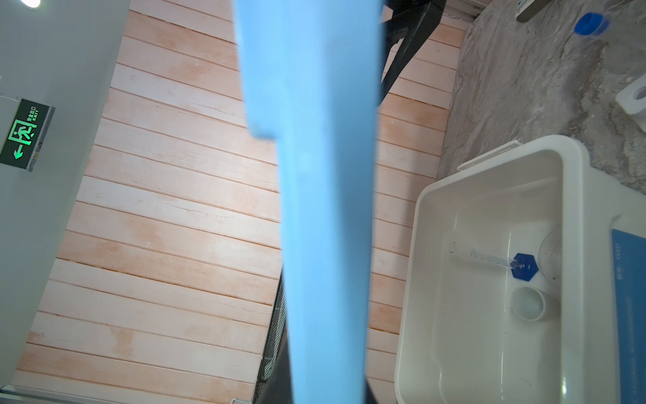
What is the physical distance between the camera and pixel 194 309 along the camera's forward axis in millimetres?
587

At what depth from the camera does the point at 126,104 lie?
604 millimetres

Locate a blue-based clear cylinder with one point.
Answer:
[523, 266]

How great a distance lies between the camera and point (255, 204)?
0.623 m

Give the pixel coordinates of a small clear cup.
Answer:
[528,303]

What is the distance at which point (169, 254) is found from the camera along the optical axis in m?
0.591

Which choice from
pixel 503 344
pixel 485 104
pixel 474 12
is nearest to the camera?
pixel 503 344

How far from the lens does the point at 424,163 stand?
66.6 centimetres

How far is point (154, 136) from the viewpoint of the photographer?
0.608 meters

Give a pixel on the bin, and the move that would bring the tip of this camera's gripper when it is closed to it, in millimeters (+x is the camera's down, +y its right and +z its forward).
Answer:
[416, 245], offset (10, 175, 299)

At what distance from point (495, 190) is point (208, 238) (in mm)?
618

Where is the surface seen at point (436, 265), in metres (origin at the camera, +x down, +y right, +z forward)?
(0.091, 0.207, 0.389)

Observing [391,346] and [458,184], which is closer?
[458,184]

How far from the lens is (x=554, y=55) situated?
1.317 feet

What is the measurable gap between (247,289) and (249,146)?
0.365 m

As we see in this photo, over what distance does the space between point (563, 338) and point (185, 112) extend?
781 millimetres

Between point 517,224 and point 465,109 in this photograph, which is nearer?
point 517,224

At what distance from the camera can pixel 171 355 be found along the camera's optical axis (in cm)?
57.0

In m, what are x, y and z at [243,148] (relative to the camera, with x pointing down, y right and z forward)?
(-0.155, -0.203, 0.628)

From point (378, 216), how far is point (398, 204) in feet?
0.225
